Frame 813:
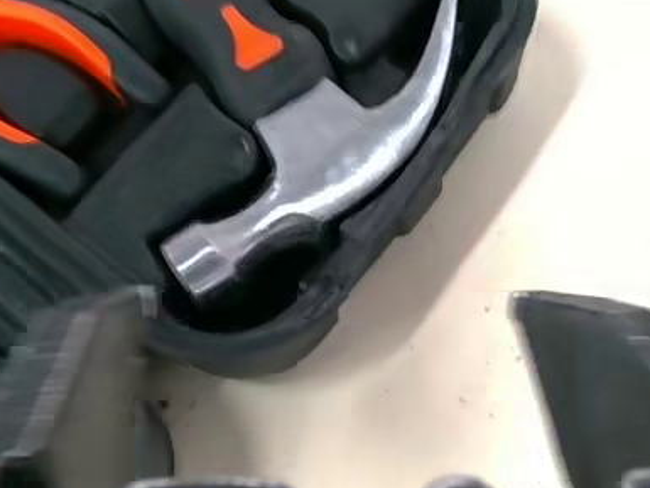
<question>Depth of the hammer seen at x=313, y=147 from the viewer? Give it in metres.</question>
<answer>About 0.167 m from the camera.</answer>
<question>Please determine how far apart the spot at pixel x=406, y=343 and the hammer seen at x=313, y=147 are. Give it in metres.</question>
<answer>Roughly 0.053 m in a straight line.</answer>
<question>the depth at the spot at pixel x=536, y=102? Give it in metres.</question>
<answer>About 0.179 m.</answer>
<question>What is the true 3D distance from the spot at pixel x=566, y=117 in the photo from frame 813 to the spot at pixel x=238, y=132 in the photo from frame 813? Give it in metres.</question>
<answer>0.084 m or so.</answer>
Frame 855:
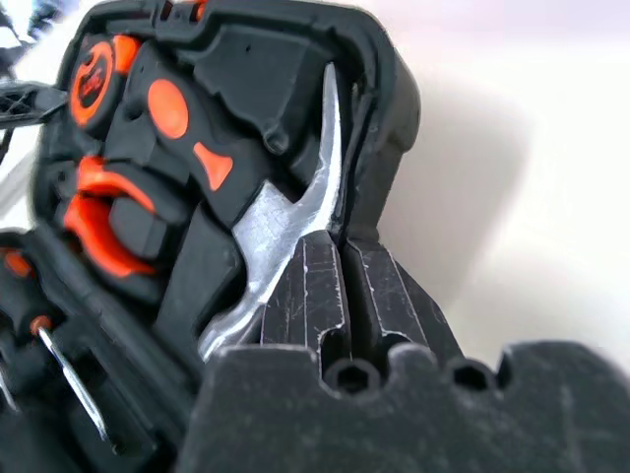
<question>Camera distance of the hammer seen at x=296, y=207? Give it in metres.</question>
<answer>Looks like 0.112 m.</answer>
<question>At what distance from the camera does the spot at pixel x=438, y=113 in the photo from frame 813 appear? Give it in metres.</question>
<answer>I'd estimate 0.171 m.</answer>
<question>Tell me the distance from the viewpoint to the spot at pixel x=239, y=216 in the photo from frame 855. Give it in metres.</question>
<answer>That's 0.125 m.</answer>
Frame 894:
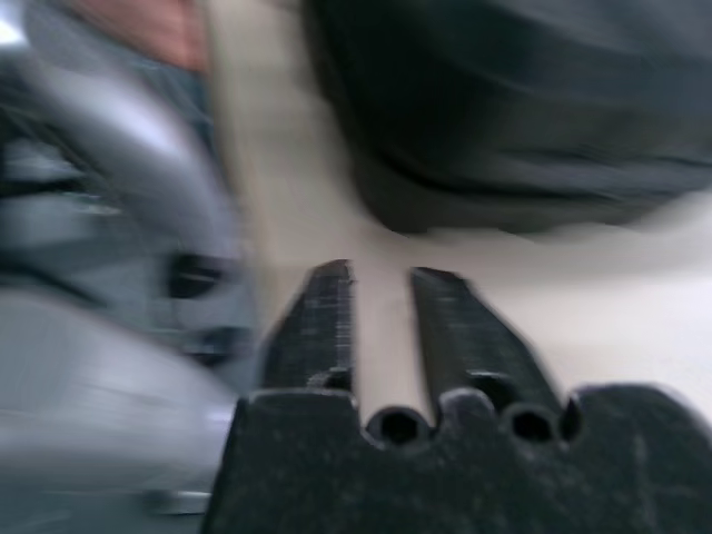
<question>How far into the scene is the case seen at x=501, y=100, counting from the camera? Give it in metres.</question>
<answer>About 0.108 m from the camera.</answer>
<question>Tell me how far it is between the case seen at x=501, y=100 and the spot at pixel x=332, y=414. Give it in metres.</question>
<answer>Just about 0.087 m.</answer>
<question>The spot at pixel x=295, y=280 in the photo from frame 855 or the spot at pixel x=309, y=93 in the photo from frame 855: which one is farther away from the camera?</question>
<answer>The spot at pixel x=309, y=93 in the photo from frame 855 is the more distant one.</answer>
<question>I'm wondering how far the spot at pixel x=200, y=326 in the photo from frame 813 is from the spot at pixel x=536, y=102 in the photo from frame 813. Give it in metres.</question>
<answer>The distance is about 0.104 m.</answer>
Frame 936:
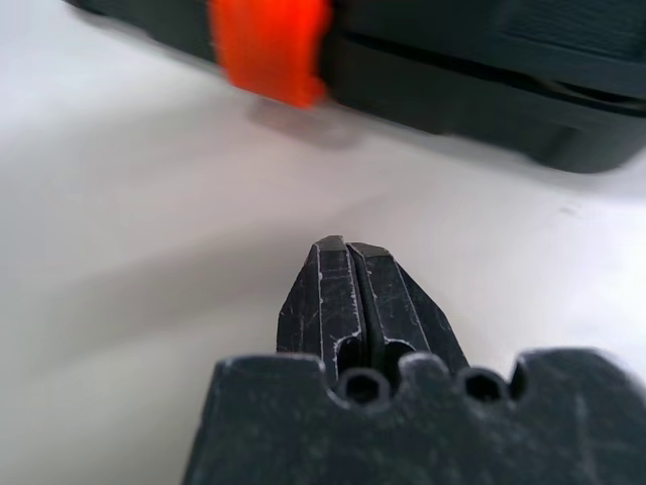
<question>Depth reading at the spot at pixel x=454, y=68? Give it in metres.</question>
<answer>0.110 m, roughly.</answer>
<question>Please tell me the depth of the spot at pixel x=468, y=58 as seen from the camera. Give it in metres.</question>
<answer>About 0.105 m.</answer>
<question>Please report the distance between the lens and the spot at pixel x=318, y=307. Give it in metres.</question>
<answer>It's 0.068 m away.</answer>
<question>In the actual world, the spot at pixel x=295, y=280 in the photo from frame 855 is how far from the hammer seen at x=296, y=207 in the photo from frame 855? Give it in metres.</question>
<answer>~0.043 m</answer>
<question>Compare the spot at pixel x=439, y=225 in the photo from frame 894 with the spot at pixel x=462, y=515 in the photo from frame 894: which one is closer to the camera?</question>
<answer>Closer: the spot at pixel x=462, y=515 in the photo from frame 894</answer>
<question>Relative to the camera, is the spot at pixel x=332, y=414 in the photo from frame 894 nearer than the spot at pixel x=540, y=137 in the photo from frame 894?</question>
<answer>Yes.</answer>
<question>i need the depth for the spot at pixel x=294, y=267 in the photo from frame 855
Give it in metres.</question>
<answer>Somewhere near 0.077 m.</answer>
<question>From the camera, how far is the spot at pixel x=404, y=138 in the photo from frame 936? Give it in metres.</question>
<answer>The depth is 0.142 m.</answer>
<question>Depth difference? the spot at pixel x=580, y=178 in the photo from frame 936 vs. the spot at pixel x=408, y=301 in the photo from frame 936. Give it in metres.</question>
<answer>Roughly 0.064 m farther from the camera.</answer>
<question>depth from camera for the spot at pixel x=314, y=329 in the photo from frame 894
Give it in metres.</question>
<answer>It's 0.074 m away.</answer>
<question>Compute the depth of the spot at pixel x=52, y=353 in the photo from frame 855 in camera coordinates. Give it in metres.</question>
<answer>Its depth is about 0.148 m.</answer>
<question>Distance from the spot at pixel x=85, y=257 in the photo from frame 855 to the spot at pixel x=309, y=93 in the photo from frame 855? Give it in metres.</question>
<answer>About 0.123 m, straight-line.</answer>
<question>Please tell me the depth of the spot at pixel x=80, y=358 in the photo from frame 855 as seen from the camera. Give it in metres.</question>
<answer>0.144 m, roughly.</answer>
